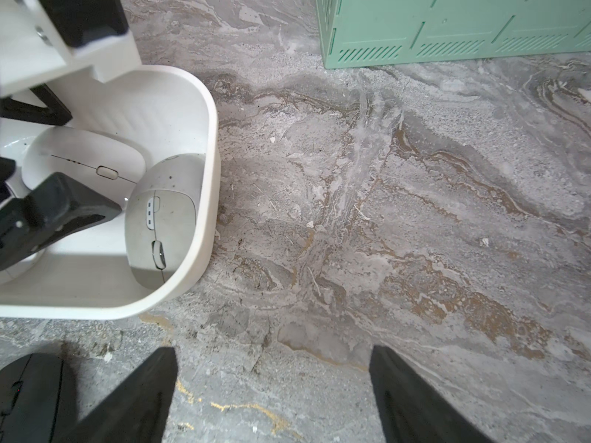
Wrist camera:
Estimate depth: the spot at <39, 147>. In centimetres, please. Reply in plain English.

The camera is 18.4 centimeters from the spot at <39, 147>.

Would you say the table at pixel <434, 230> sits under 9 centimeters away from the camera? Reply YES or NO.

NO

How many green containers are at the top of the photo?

There is one green container at the top.

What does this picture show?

It shows a grey marbled surface with a white bin holding computer mice on the left, a dark mouse at the lower left, part of a green slotted container at the top, and dark gripper parts at the edges.

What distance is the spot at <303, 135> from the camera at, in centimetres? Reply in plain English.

I'd estimate 24.1 centimeters.

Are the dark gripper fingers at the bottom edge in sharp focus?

No, they look blurry compared with the marbled surface.

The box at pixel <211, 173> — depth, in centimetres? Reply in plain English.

15.5 centimeters.

